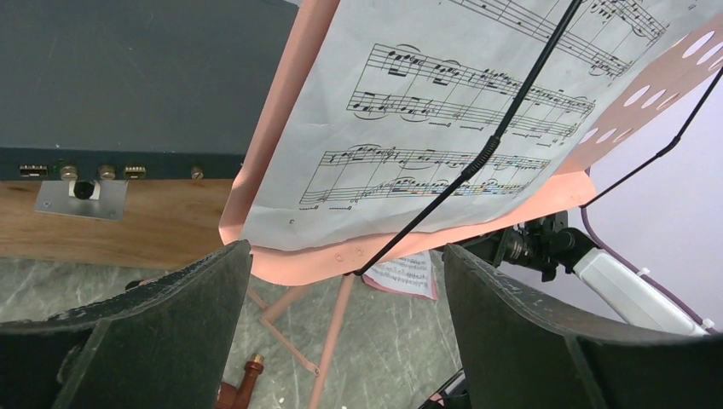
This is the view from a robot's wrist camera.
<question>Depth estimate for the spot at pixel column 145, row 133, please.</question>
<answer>around 29.5 cm</answer>
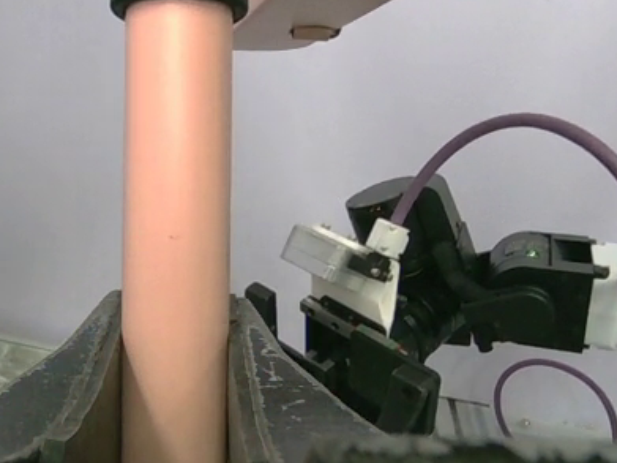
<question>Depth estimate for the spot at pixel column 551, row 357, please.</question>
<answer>around 84.1 cm</answer>
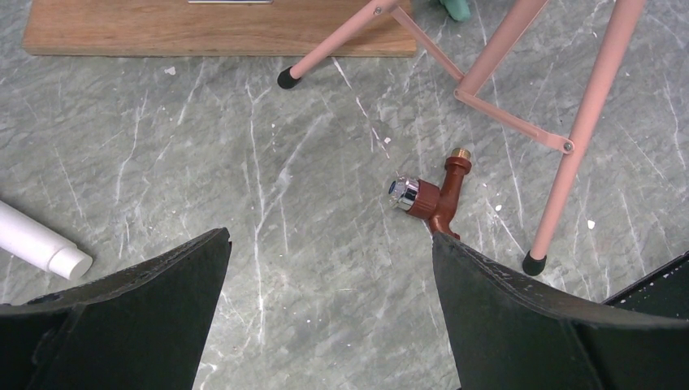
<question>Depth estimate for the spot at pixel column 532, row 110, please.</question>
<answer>around 42.1 cm</answer>
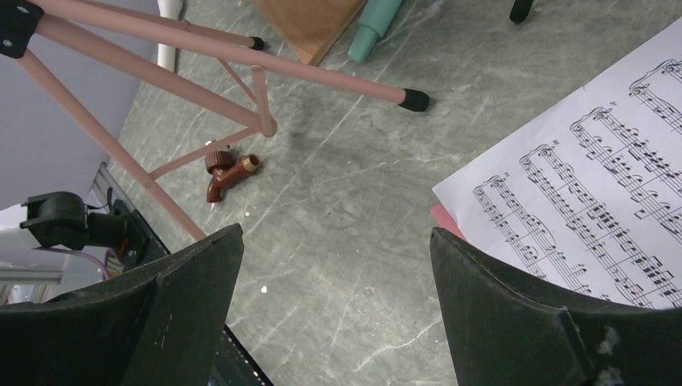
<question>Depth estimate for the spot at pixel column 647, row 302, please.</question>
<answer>around 21.0 cm</answer>
